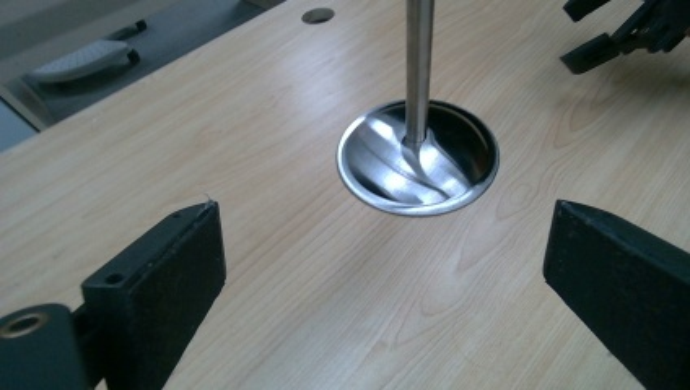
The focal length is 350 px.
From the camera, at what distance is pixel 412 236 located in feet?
0.912

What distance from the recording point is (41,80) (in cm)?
150.6

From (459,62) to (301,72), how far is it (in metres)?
0.188

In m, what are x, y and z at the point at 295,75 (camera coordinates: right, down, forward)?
(-0.061, -0.147, 0.433)

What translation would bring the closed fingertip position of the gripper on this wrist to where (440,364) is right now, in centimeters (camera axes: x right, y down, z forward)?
(5.0, 9.9, 10.7)

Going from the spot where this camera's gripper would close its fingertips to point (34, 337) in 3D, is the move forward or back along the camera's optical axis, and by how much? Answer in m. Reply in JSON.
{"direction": "back", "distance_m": 0.062}

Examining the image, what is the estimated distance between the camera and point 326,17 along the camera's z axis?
516 mm

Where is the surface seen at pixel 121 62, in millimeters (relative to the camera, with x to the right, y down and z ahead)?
(-1039, -617, 1625)

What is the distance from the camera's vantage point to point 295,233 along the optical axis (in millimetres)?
294

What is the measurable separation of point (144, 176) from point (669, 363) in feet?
1.303

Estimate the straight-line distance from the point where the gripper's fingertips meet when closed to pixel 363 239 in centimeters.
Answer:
17.1

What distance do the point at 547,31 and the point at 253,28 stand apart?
396 millimetres

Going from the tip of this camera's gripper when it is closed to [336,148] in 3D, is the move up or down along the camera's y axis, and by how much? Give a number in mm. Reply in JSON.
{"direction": "up", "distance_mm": 53}

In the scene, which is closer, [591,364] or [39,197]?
[591,364]

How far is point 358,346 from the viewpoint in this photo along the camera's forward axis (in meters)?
0.233

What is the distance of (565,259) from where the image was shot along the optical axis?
86 millimetres

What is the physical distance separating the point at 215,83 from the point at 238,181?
0.578 ft

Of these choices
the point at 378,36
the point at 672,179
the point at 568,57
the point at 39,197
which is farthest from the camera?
the point at 378,36

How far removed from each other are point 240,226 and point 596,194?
294 mm

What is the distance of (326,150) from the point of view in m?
0.348

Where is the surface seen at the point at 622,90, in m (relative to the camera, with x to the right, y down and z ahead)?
(0.275, -0.104, 0.347)

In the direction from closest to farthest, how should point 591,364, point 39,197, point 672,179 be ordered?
point 591,364 → point 672,179 → point 39,197

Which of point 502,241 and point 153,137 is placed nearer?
point 502,241

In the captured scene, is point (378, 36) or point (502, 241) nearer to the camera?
point (502, 241)

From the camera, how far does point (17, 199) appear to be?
1.177ft

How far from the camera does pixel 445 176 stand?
0.306 m

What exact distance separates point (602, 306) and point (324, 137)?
1.000 ft
